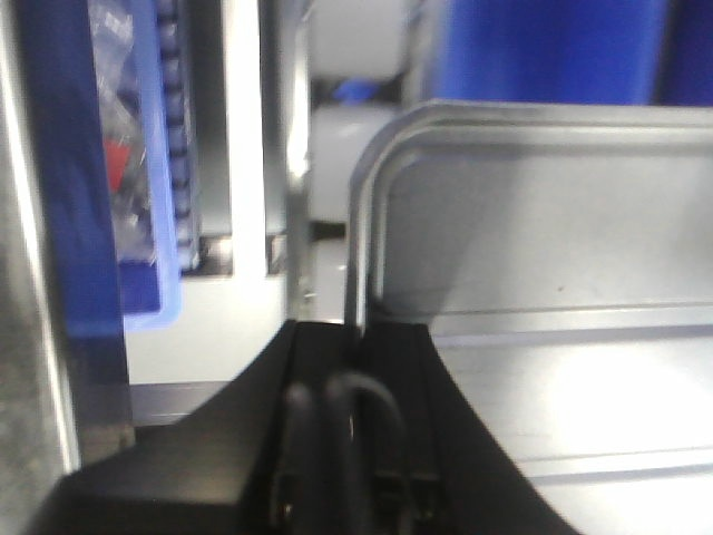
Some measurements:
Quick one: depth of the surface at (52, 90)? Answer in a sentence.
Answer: It's about 107 mm away.
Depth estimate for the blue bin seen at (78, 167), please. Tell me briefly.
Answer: Estimated at 120 mm.
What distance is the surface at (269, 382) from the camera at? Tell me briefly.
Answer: About 89 mm from the camera.
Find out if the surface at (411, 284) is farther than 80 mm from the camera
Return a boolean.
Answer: True
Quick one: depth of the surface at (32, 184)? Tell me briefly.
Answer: 100 mm, roughly.
